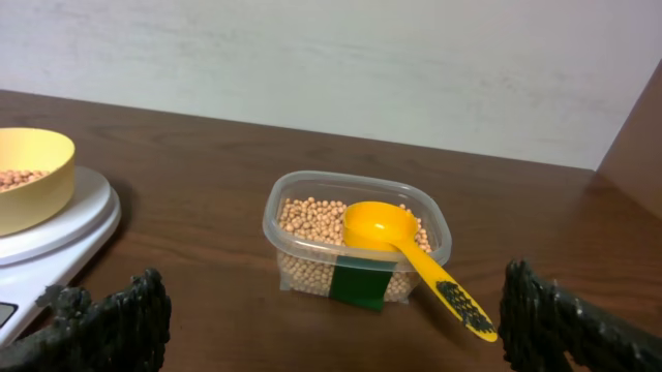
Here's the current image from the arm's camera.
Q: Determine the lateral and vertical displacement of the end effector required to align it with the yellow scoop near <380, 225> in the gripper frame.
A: Shift 0.044 m right and 0.081 m down.
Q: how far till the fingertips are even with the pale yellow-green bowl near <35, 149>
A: Close to 0.226 m.
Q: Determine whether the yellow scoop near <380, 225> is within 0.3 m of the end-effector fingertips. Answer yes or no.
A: Yes.
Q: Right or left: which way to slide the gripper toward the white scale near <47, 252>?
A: It's left for the white scale near <47, 252>.
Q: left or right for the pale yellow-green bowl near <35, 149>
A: Looks like left.
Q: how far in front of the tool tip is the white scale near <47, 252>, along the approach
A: 0.149 m from the fingertips.
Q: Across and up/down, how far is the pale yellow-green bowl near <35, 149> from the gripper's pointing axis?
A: Go 0.278 m left and 0.029 m down.
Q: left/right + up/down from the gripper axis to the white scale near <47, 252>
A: Go 0.229 m left and 0.091 m down.
